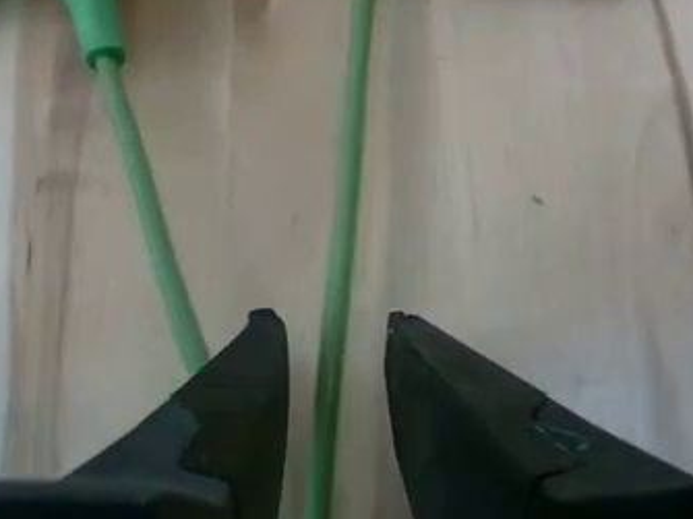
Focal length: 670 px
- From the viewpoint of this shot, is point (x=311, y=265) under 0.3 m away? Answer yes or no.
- yes
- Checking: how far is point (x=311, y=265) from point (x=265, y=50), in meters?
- 0.05 m
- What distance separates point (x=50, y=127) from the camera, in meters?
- 0.14 m
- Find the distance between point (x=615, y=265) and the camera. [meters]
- 0.12 m
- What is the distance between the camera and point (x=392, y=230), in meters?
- 0.13 m
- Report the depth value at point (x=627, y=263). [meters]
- 0.12 m
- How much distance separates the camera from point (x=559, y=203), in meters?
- 0.12 m
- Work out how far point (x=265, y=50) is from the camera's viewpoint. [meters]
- 0.14 m
